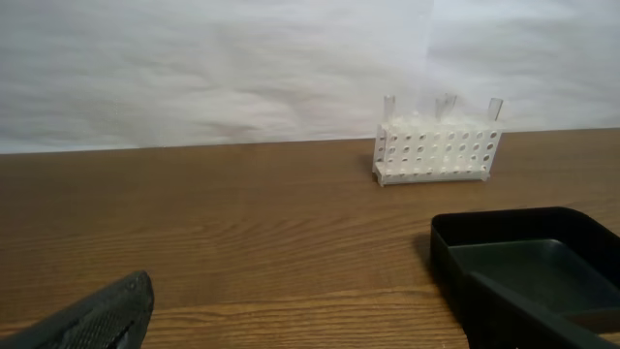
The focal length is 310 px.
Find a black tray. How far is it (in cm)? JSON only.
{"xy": [526, 262], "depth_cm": 34.4}
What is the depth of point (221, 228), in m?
0.402
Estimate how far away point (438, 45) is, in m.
0.576
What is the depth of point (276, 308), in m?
0.297
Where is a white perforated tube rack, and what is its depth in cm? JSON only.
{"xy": [431, 149], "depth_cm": 47.9}
